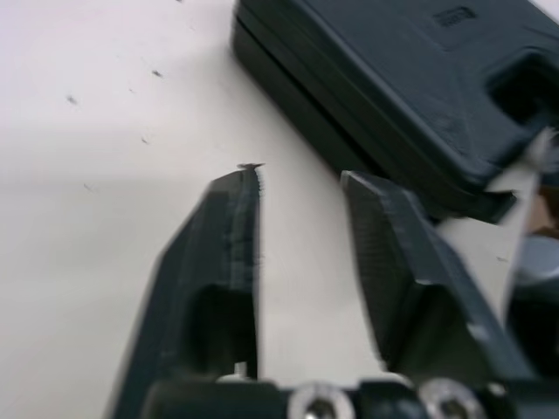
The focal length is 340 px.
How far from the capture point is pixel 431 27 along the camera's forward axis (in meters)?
0.204

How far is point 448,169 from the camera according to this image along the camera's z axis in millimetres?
160

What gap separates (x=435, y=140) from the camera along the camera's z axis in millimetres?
162

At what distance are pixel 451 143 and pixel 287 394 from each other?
0.491ft

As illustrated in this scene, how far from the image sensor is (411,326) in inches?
2.48

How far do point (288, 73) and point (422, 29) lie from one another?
0.271 ft

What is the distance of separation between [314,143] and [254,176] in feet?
0.485

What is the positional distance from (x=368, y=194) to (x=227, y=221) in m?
0.033

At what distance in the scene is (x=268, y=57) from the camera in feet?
0.729

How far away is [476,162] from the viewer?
161mm

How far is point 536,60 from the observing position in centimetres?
21.5

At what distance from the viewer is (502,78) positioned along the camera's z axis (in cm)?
20.1

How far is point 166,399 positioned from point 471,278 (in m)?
0.053

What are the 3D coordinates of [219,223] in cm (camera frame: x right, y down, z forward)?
(-1.1, 0.3, 6.5)

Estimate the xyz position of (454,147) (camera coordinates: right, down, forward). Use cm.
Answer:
(8.3, -2.9, 16.2)

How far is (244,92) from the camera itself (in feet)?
0.773

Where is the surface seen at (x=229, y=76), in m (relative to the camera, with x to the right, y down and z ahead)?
(-0.036, -0.093, 0.241)
